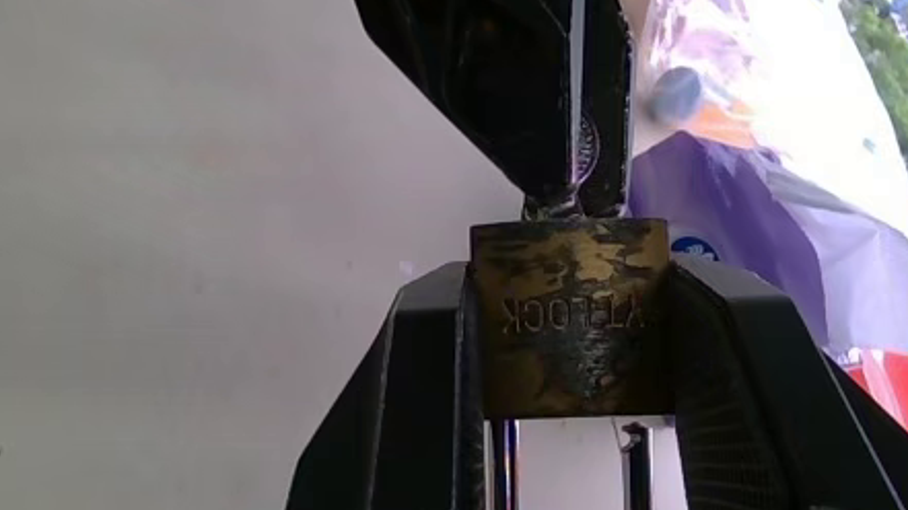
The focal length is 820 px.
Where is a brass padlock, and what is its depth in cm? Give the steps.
Position in the image: (567, 286)
Endpoints: (569, 221), (575, 414)
Apparent size = √((575 - 569)² + (414 - 221)²) = 193 px
Actual size ≈ 2.3 cm
Depth = focal length · actual size / apparent size = 820 · 2.3 / 193 = 9.8 cm
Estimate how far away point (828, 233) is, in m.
0.315
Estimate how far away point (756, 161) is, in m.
0.323
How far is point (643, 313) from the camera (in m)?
0.095
